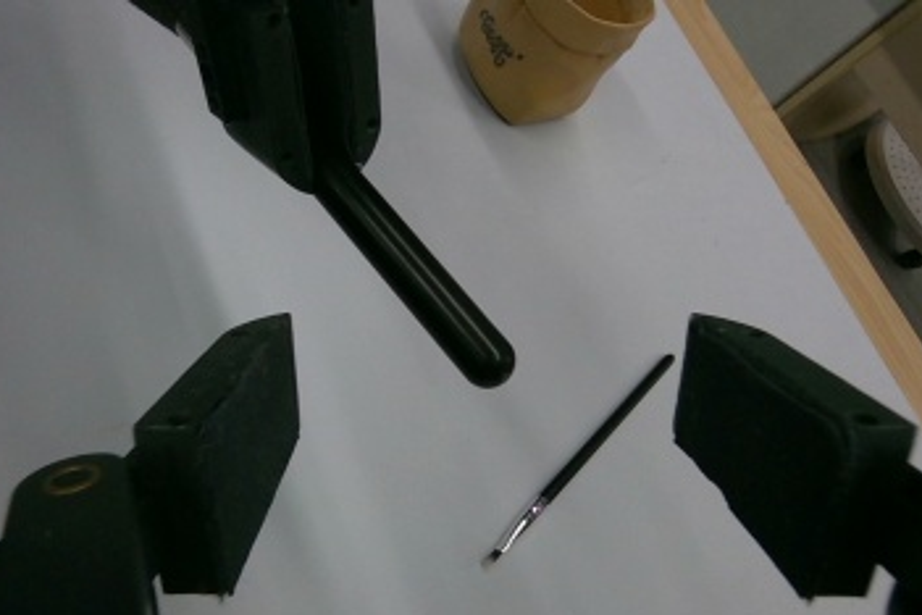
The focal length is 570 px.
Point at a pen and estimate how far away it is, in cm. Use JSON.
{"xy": [579, 458], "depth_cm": 25.6}
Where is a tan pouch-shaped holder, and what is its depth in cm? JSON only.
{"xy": [542, 45], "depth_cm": 27.9}
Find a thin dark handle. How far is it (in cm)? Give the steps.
Pixel: (453, 319)
Endpoints: (320, 167), (504, 379)
Span in pixels = √((504 - 320)² + (379 - 167)²) = 281 px
Real span ≈ 6.3 cm
Depth = focal length · real span / span in pixels = 570 · 6.3 / 281 = 12.8 cm
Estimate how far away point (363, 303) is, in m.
0.248
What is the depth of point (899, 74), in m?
1.164
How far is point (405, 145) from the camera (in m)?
0.291
